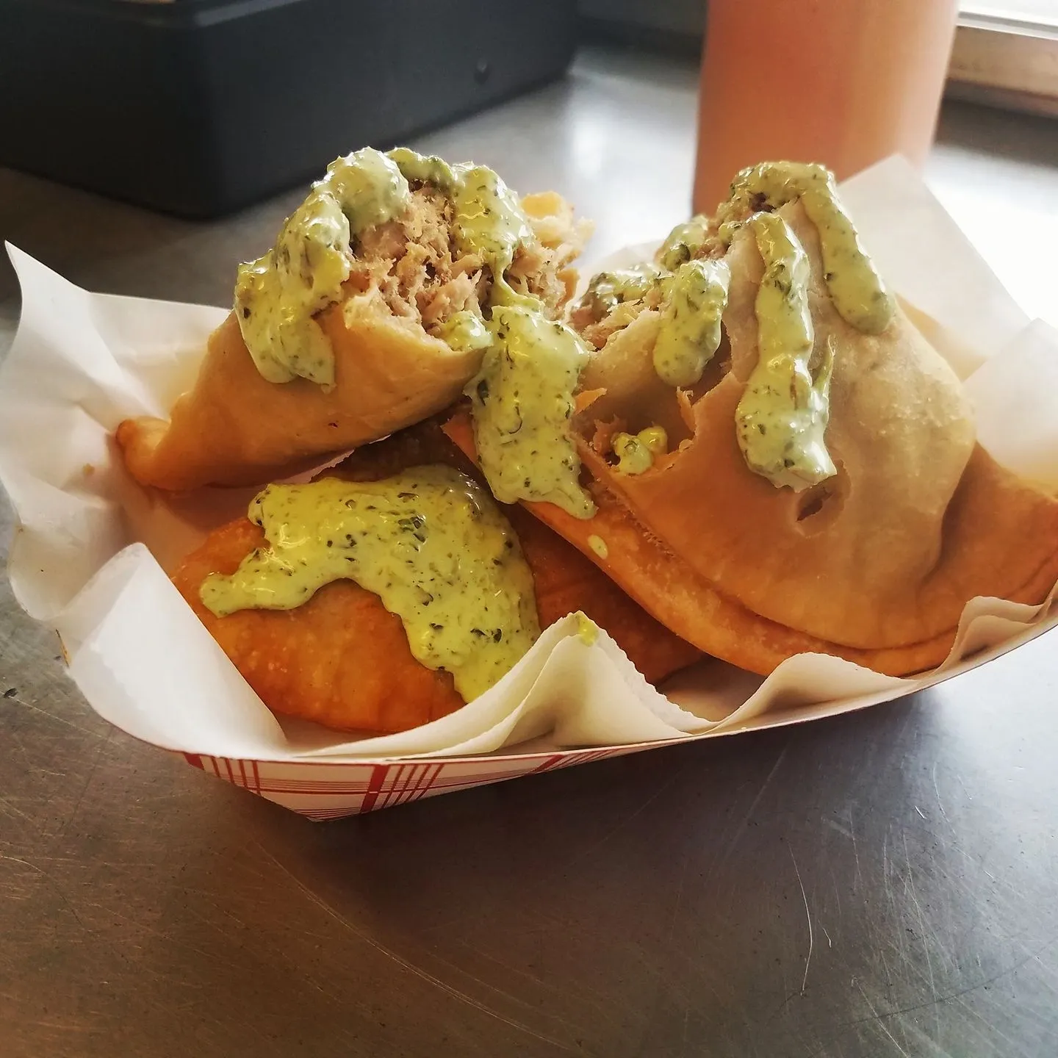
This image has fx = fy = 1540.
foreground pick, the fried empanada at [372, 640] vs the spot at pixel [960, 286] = The fried empanada at [372, 640].
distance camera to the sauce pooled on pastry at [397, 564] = 29.1 cm.
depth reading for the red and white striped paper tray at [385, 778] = 26.0 cm.
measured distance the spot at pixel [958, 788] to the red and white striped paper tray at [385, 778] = 11.4 cm.
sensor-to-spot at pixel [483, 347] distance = 28.4 cm.
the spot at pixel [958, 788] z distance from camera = 29.7 cm.
